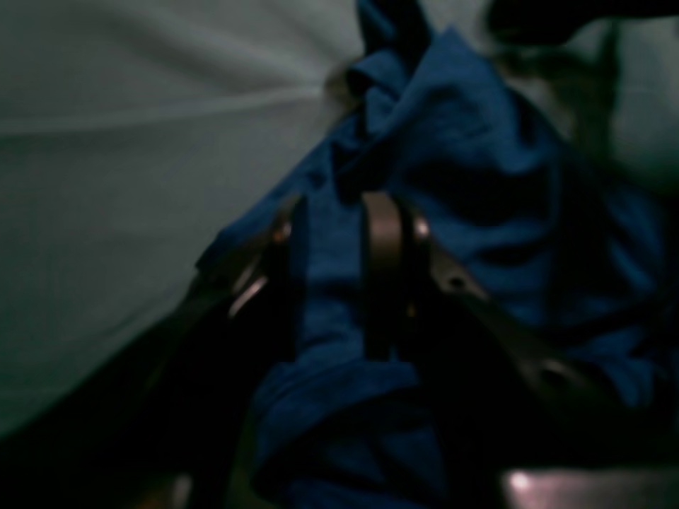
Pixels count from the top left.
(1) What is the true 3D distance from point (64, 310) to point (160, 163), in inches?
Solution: ~3.5in
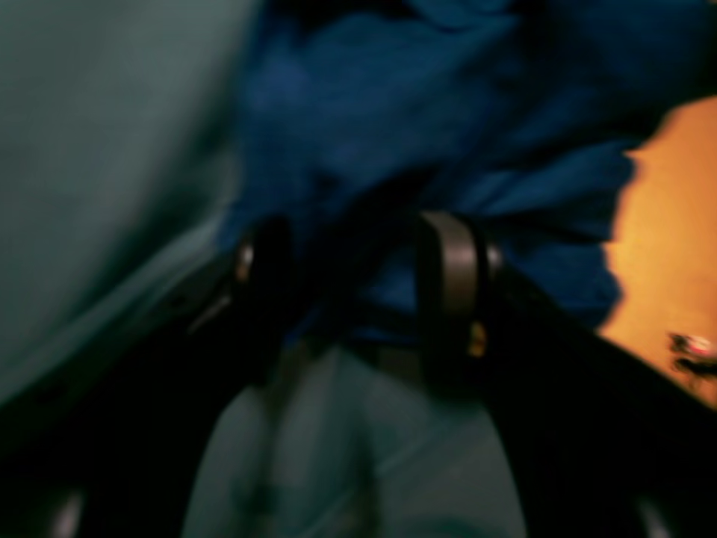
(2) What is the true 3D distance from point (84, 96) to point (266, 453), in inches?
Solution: ~6.4in
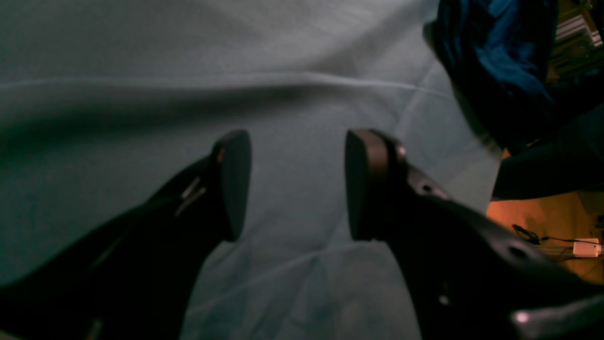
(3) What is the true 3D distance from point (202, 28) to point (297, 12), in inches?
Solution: ~3.4in
